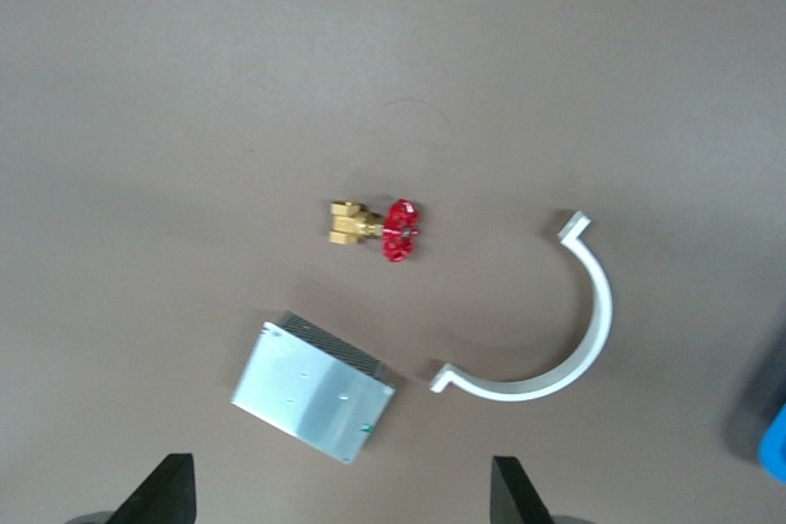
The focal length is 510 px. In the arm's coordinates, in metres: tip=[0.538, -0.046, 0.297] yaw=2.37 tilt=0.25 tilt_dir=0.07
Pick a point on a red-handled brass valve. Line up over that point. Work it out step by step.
Red-handled brass valve: at (376, 226)
Going straight down, the gripper lands at: (420, 269)
Error right in the image ≈ -0.035 m
Error up in the image ≈ 0.042 m
Image right, in the arm's axes = (cos(yaw), sin(yaw)) = (cos(2.37), sin(2.37)) = (-0.717, 0.697)
Image up, in the arm's axes = (-sin(yaw), cos(yaw)) = (-0.697, -0.717)
Move = error right × image right + error up × image up = -0.035 × (-0.717, 0.697) + 0.042 × (-0.697, -0.717) = (-0.004, -0.055) m
New position = tip + move = (0.538, -0.046) + (-0.004, -0.055) = (0.534, -0.101) m
Length of the move = √((-0.004)² + (-0.055)²) = 0.055 m
Lined up to begin with (within 0.02 m)? 0.055 ≥ 0.02, so no
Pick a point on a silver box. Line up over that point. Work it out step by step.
Silver box: at (312, 389)
Going straight down, the gripper lands at: (420, 269)
Error right in the image ≈ -0.097 m
Error up in the image ≈ -0.107 m
Image right, in the arm's axes = (cos(yaw), sin(yaw)) = (cos(2.37), sin(2.37)) = (-0.717, 0.697)
Image up, in the arm's axes = (-sin(yaw), cos(yaw)) = (-0.697, -0.717)
Move = error right × image right + error up × image up = -0.097 × (-0.717, 0.697) + (-0.107) × (-0.697, -0.717) = (0.144, 0.009) m
New position = tip + move = (0.538, -0.046) + (0.144, 0.009) = (0.682, -0.037) m
Length of the move = √(0.144² + 0.009²) = 0.144 m
Lined up to begin with (within 0.02 m)? 0.144 ≥ 0.02, so no
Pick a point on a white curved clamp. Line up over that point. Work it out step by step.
White curved clamp: at (578, 353)
Going straight down, the gripper lands at: (420, 269)
Error right in the image ≈ 0.139 m
Error up in the image ≈ -0.070 m
Image right, in the arm's axes = (cos(yaw), sin(yaw)) = (cos(2.37), sin(2.37)) = (-0.717, 0.697)
Image up, in the arm's axes = (-sin(yaw), cos(yaw)) = (-0.697, -0.717)
Move = error right × image right + error up × image up = 0.139 × (-0.717, 0.697) + (-0.070) × (-0.697, -0.717) = (-0.051, 0.147) m
New position = tip + move = (0.538, -0.046) + (-0.051, 0.147) = (0.487, 0.101) m
Length of the move = √((-0.051)² + 0.147²) = 0.156 m
Lined up to begin with (within 0.02 m)? 0.156 ≥ 0.02, so no
